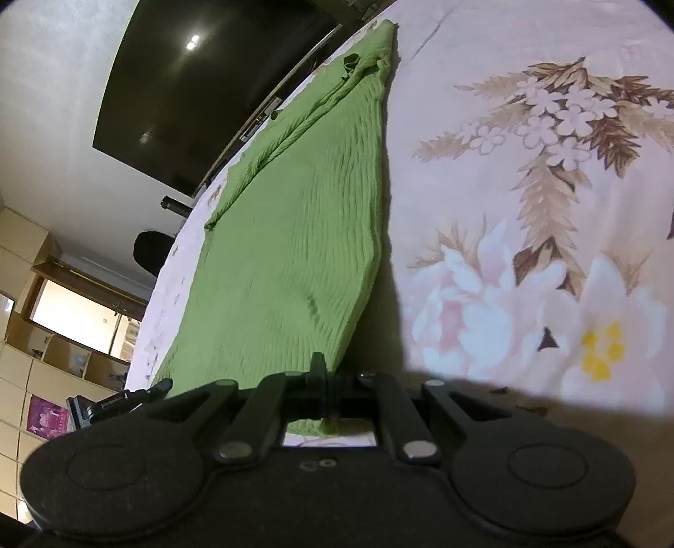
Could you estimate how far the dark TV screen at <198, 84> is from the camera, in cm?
97.1

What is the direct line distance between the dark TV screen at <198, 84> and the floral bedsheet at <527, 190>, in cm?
128.4

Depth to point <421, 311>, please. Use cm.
13.6

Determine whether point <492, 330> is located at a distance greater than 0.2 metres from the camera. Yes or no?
no

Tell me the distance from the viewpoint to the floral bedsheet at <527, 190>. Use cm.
11.4

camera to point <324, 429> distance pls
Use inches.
4.9

